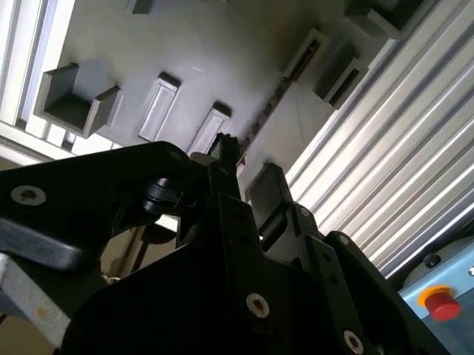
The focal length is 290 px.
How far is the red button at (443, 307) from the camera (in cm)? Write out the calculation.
Actual span ≈ 2.8 cm
Edge pixels: (435, 294), (451, 319)
Span in pixels = √((451 − 435)² + (319 − 294)²) = 30 px
Depth = focal length × actual span ÷ span in pixels = 290 × 2.8 ÷ 30 = 27.1 cm
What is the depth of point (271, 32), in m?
0.21
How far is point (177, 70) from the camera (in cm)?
22.4
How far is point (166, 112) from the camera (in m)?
0.24
